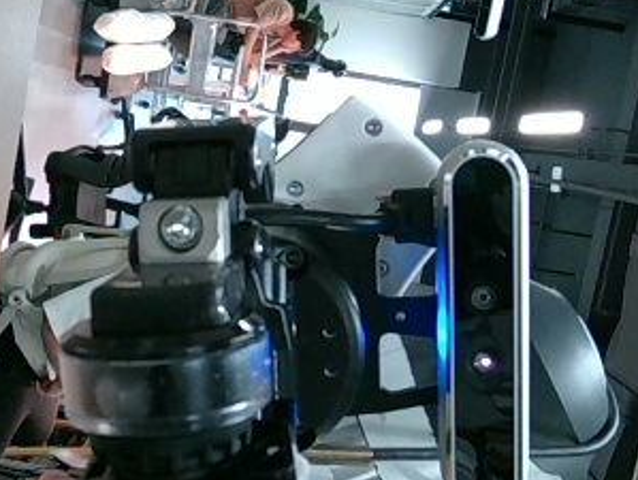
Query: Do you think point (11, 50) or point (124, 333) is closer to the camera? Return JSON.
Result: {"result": "point (124, 333)"}
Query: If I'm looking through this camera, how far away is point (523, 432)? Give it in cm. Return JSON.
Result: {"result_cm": 24.4}
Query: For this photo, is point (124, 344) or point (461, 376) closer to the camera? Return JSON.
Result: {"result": "point (124, 344)"}
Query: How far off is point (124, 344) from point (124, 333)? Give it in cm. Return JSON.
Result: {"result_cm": 0.3}
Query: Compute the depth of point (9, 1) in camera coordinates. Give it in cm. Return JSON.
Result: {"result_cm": 120.1}
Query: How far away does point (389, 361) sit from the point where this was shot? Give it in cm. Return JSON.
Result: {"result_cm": 28.0}
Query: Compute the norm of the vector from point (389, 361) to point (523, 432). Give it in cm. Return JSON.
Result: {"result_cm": 5.2}
